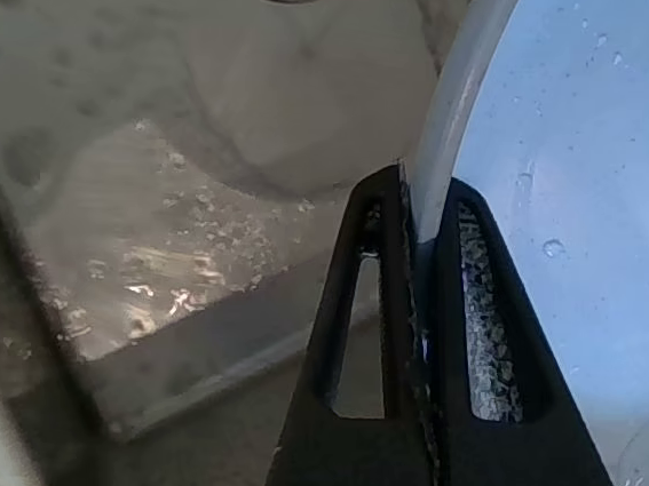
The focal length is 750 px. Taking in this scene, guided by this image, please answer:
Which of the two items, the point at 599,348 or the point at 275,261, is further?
the point at 275,261

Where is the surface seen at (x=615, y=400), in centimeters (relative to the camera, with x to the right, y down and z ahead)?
(7.2, 3.9, 18.5)

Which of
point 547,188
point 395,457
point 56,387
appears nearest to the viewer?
point 395,457

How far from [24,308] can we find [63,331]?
2.9 centimetres

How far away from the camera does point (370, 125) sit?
51.1 centimetres

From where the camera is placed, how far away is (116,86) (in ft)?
1.499

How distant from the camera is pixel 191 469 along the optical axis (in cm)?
40.6

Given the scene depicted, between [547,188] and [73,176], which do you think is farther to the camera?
[73,176]

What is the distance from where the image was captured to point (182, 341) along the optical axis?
46.5 centimetres

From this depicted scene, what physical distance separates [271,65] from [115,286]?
0.175 meters

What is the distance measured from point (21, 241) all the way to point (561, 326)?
0.350 metres

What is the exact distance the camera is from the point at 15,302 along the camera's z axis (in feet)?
1.360

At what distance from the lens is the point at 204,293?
18.49 inches

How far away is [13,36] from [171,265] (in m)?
0.164

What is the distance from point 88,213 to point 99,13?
124 millimetres

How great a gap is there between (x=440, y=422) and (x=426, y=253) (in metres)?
0.031

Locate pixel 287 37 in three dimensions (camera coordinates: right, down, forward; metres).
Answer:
(-0.024, -0.138, 0.496)

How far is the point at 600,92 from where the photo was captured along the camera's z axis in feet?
0.478

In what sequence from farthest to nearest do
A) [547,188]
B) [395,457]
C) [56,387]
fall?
1. [56,387]
2. [547,188]
3. [395,457]

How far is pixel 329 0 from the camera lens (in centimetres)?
50.7

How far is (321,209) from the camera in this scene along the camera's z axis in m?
0.497

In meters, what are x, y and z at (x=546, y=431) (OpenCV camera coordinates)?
(0.025, 0.021, 0.085)
